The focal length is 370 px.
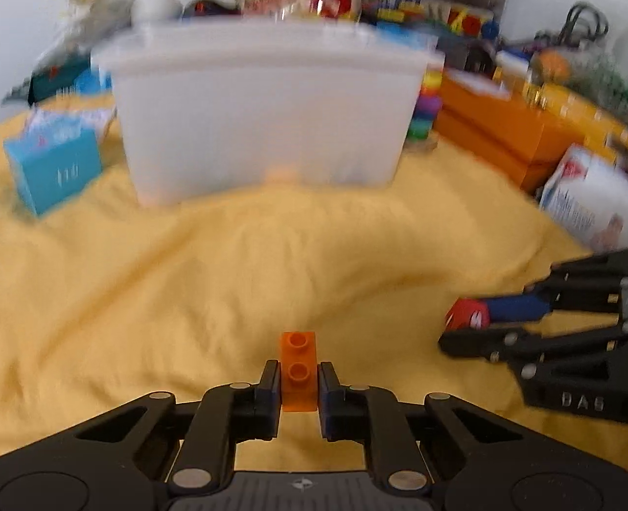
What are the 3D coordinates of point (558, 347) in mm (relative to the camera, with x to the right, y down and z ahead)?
(110, 38, 133)

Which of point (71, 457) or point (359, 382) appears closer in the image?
point (71, 457)

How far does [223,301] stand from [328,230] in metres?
0.106

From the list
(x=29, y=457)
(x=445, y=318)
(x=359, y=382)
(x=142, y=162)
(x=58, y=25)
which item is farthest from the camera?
(x=58, y=25)

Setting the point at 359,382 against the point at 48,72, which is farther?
the point at 48,72

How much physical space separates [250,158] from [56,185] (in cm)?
18.7

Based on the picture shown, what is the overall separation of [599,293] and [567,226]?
0.213 metres

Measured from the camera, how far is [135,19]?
50.9 cm

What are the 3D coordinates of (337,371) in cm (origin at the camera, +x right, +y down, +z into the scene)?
(1.4, 6.4, 19.5)

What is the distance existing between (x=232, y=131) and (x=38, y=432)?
0.243 metres

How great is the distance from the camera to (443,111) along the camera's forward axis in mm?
481

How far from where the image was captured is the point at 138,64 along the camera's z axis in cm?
20.3

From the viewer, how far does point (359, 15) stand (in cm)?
56.9

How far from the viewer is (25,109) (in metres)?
0.437

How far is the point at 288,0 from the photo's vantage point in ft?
1.785

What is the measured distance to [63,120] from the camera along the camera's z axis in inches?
11.98

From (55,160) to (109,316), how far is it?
0.596 feet

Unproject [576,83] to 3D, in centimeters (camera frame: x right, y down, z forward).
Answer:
(38.9, -26.4, 39.1)

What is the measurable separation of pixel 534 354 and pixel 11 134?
56.8cm

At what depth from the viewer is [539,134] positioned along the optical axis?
1.149 feet

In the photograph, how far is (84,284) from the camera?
0.672 ft

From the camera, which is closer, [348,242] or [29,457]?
[29,457]

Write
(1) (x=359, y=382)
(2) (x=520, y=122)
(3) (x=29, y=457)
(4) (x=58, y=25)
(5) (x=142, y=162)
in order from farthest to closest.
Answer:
(4) (x=58, y=25), (2) (x=520, y=122), (5) (x=142, y=162), (1) (x=359, y=382), (3) (x=29, y=457)
